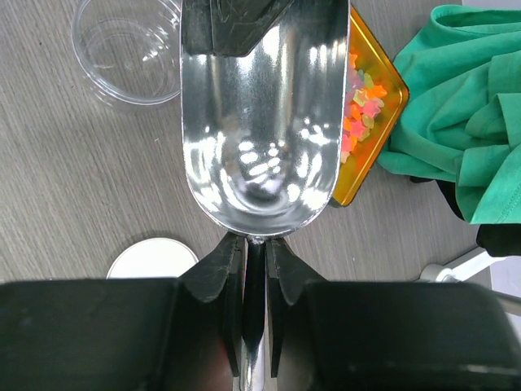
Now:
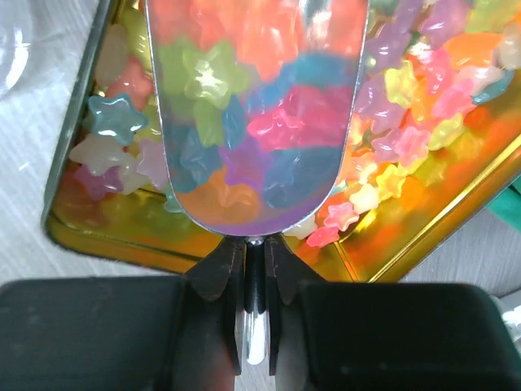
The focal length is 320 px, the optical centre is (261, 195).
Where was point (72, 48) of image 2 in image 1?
hidden
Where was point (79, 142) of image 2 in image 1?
hidden
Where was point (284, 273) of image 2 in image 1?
on the gripper
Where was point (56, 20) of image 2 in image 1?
[179, 73]
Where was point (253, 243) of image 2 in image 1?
moved
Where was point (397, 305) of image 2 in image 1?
on the gripper
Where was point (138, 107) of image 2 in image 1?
hidden
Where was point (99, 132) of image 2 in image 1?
hidden
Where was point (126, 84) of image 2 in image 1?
hidden
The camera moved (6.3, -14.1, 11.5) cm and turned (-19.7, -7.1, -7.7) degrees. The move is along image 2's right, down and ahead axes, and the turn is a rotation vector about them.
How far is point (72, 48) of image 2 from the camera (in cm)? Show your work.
Same point in image 1: hidden, so can't triangulate
Depth ≈ 13.3 cm
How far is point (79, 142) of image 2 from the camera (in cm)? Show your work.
Same point in image 1: hidden, so can't triangulate
Depth ≈ 13.1 cm
